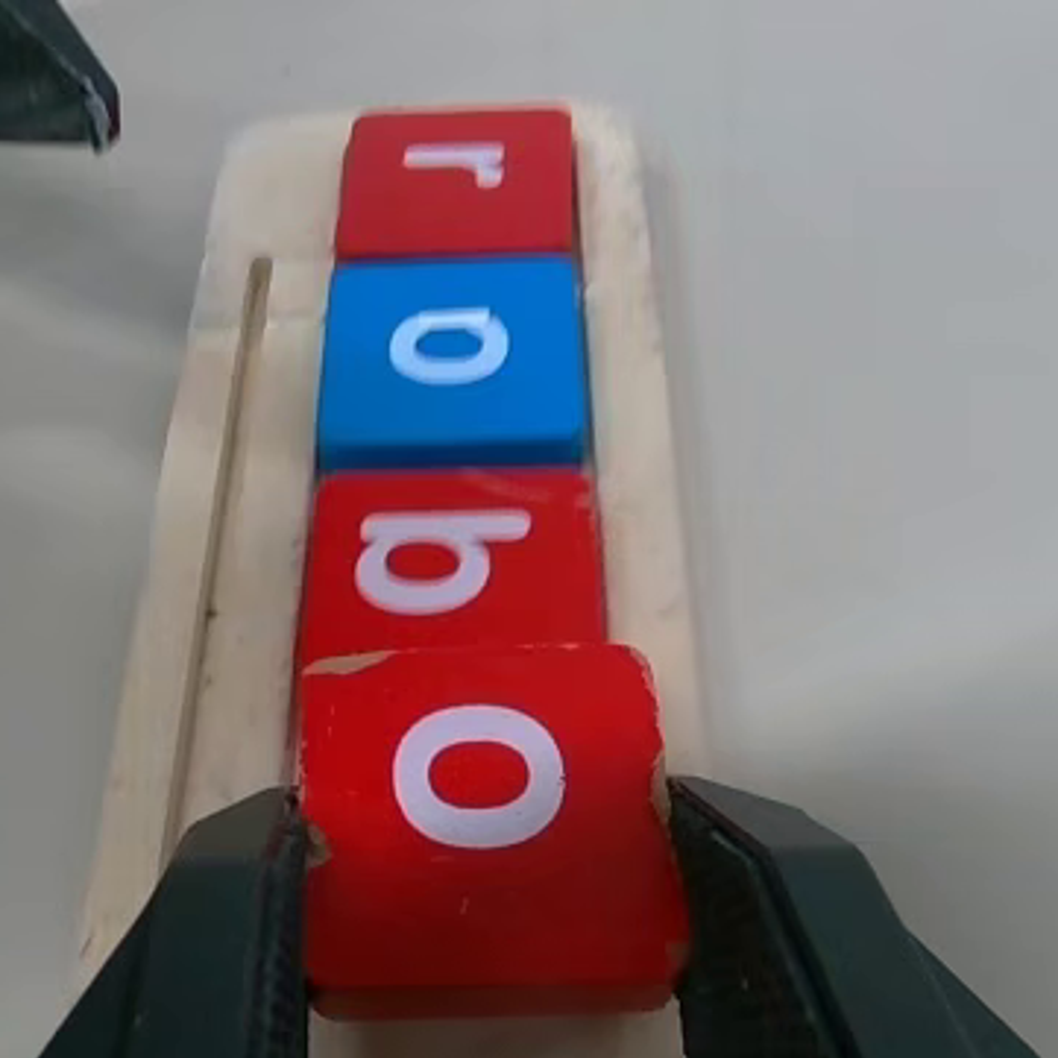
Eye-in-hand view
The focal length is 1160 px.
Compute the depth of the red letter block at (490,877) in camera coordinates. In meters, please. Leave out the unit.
0.091
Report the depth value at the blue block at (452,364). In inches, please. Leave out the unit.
5.6
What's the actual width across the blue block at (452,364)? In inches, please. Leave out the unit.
1.3
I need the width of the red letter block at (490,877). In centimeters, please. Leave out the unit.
2.8
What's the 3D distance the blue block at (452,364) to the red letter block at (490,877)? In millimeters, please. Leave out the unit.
74
